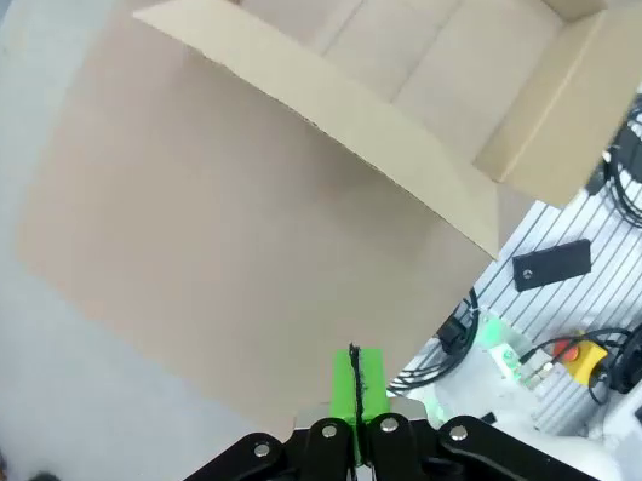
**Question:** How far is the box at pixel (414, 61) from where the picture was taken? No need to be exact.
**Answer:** 48 cm

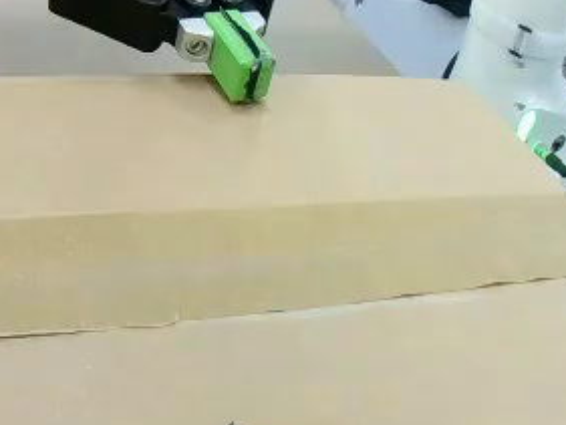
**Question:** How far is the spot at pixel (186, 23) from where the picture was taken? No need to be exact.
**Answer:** 30 cm

